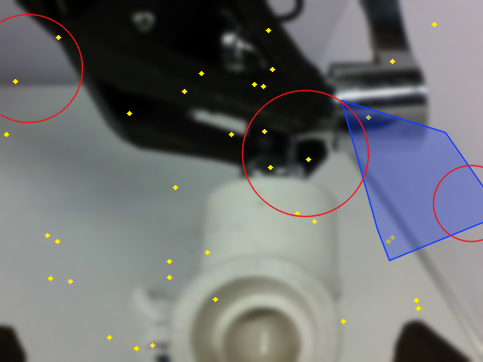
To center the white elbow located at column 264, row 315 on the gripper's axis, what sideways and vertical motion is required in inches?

Right: 0.4 inches, then up: 0.4 inches

